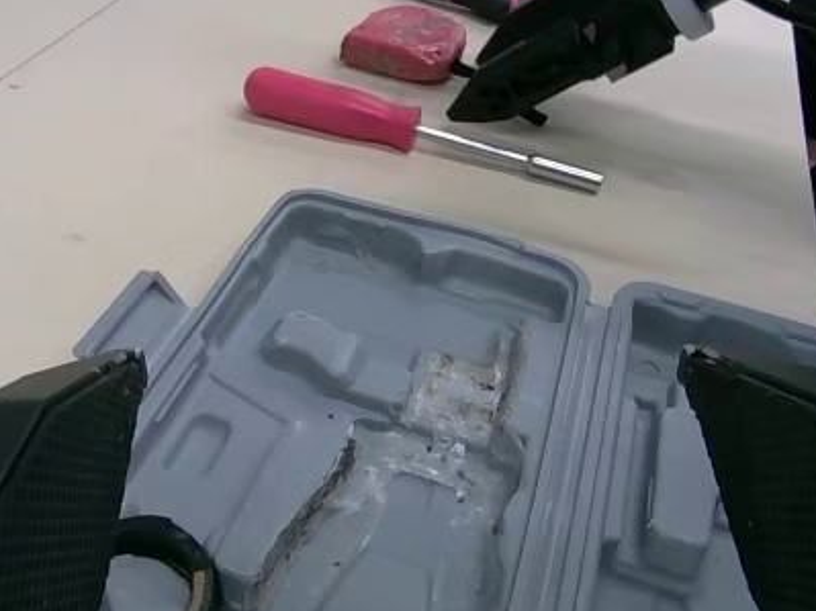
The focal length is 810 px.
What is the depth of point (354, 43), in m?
0.43
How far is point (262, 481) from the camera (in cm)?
22.2
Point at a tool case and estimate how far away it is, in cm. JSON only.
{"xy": [434, 460], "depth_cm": 24.1}
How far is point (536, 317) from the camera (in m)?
0.28
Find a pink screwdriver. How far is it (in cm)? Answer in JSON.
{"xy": [285, 97], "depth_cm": 38.3}
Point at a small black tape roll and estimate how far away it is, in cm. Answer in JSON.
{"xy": [144, 536], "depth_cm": 20.7}
